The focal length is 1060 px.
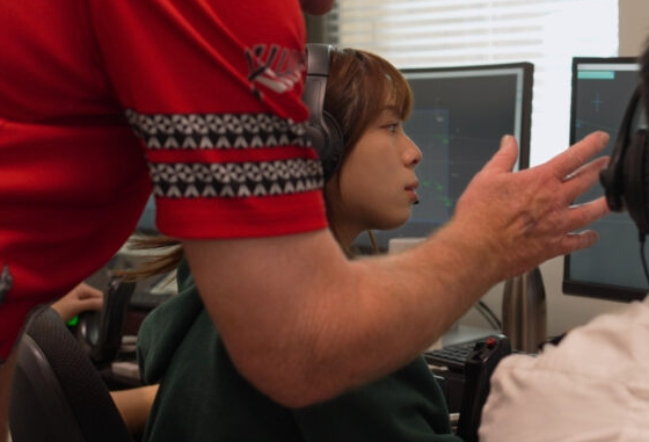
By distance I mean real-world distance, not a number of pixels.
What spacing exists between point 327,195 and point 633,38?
1.10 metres

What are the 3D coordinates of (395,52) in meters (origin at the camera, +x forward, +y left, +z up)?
(3.08, -0.21, 0.49)

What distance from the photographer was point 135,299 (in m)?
2.41

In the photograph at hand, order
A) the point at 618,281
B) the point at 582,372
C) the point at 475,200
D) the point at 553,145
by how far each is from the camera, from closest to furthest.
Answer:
the point at 582,372 → the point at 475,200 → the point at 618,281 → the point at 553,145

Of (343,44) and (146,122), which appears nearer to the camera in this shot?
(146,122)

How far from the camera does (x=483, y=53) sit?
2816 mm

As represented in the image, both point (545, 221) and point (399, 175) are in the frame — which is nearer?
point (545, 221)

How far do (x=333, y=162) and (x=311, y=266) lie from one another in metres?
0.55

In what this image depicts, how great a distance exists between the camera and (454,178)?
2.32 m

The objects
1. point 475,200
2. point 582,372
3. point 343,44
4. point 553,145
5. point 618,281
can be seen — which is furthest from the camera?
point 343,44

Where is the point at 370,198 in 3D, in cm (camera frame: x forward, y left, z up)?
(160, -7, 3)

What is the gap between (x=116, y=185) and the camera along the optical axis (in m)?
0.98

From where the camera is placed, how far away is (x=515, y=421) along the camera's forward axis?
2.94 ft

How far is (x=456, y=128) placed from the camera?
2.31 metres

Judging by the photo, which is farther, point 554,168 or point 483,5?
point 483,5

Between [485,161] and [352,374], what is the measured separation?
54.4 inches

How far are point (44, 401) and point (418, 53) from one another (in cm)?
203

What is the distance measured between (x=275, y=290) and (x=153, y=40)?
0.23 m

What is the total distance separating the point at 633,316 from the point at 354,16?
7.88 ft

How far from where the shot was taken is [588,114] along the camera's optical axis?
1980 millimetres

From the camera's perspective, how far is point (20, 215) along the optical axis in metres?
0.90

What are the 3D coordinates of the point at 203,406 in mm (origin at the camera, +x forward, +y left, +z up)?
(1311, 147, -224)

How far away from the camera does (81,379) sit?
1.18 m
